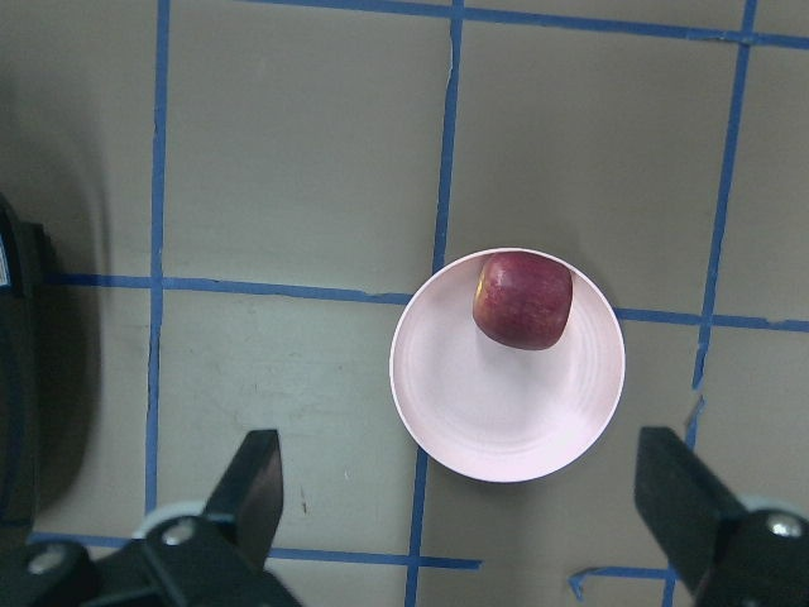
[INFO] the apple near (523, 296) L/R of the jaws: right
[INFO] forward reach from the gripper tips to the apple near (523, 296) (cm): 28.0
